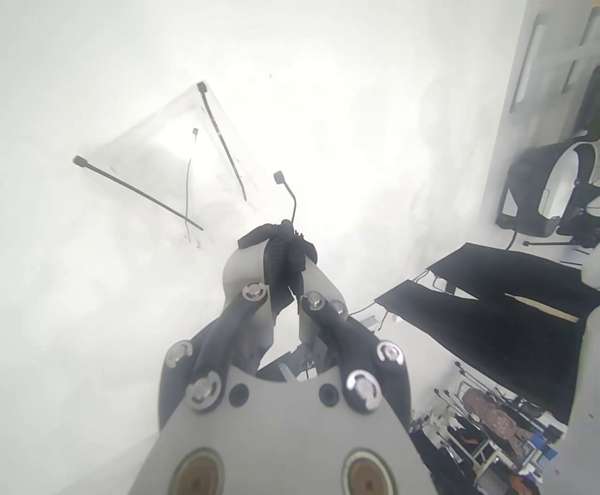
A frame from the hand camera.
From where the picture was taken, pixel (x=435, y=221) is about 37.5 centimeters away.
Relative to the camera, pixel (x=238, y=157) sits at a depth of 19.9 centimeters.
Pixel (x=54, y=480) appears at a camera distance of 22.3 centimeters.
